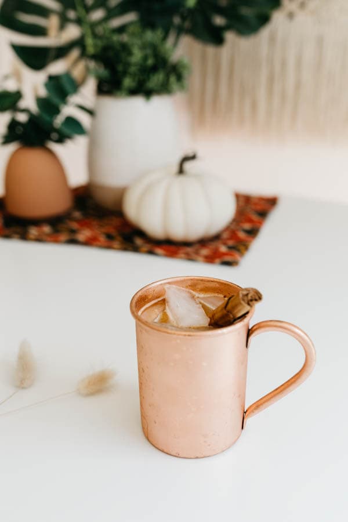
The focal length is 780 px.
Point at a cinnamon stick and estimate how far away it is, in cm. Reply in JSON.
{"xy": [235, 307], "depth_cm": 55.8}
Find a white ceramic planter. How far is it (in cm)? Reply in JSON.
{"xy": [129, 142], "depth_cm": 95.6}
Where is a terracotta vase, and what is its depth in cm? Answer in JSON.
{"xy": [36, 184], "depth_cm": 93.7}
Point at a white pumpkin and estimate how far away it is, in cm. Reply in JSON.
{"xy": [179, 204], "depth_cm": 86.4}
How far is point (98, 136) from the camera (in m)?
0.968
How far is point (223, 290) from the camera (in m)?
0.606
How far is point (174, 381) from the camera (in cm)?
56.7
